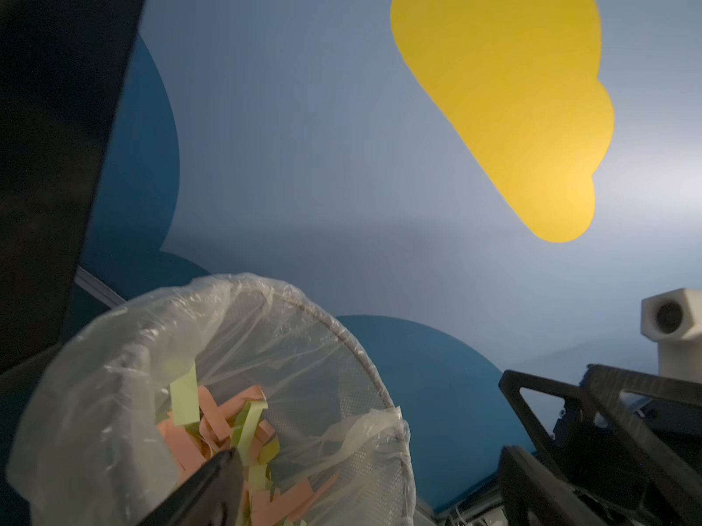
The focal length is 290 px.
How far away from the viewer does the surface at (592, 342) sit?
(1) 0.797 m
(2) 0.445 m
(3) 0.139 m
(4) 0.249 m
(2)
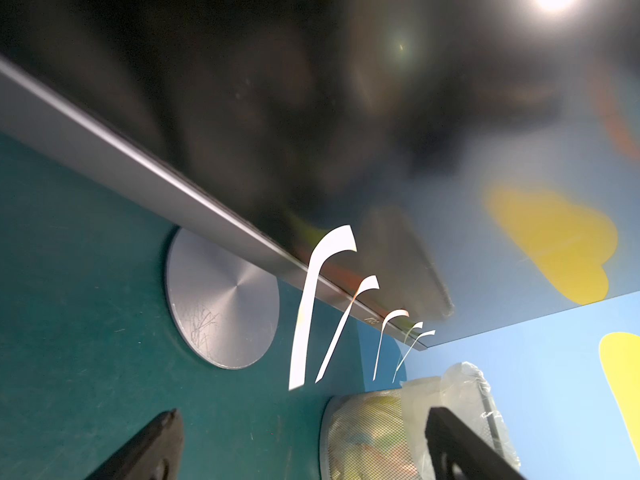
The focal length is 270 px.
How far away from the viewer does the surface at (577, 350) sit?
(1) 0.600 m
(2) 0.371 m
(1)
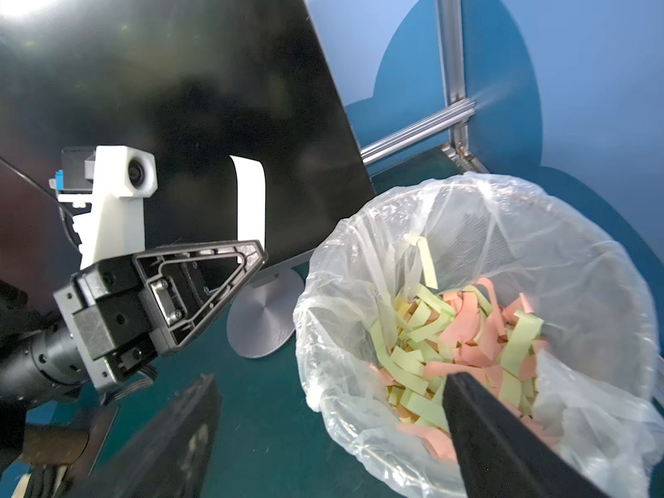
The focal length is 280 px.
How far away from the viewer does the surface at (38, 236) sit?
(1) 0.242 m
(2) 0.167 m
(3) 0.350 m
(4) 0.506 m
(3)
